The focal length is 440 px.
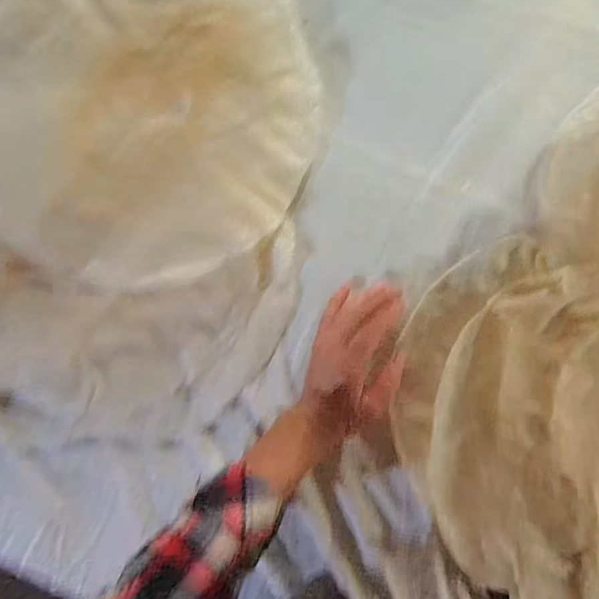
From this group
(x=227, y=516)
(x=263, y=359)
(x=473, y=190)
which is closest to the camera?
(x=227, y=516)

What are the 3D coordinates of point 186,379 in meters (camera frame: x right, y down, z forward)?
(-0.109, 0.075, 0.484)

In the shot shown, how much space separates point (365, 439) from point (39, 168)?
0.404m

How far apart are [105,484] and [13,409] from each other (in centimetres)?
12.0

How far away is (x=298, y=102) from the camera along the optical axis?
1.440ft

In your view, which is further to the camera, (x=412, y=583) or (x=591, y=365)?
(x=412, y=583)

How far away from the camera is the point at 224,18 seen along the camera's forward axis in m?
0.424

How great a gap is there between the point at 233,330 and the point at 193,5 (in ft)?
1.082

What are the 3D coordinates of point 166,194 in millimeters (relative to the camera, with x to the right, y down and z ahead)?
(-123, -102, 430)

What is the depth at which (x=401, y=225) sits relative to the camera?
0.443 meters

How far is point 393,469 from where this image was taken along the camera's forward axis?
1.491 feet

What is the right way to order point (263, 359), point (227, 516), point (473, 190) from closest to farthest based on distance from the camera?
1. point (227, 516)
2. point (473, 190)
3. point (263, 359)

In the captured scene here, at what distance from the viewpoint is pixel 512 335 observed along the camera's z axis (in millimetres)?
415

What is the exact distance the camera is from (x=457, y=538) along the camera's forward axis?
427mm

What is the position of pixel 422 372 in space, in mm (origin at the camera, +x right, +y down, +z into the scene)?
(122, 68, 433)

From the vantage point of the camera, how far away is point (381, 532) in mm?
451

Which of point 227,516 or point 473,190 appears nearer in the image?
point 227,516

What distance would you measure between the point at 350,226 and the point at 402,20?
23.1 cm

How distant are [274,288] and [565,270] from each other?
28.8cm

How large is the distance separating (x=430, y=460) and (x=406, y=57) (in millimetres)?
408

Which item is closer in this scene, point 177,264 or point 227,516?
point 227,516

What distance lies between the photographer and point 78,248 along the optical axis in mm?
439

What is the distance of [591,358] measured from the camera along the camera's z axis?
0.398m
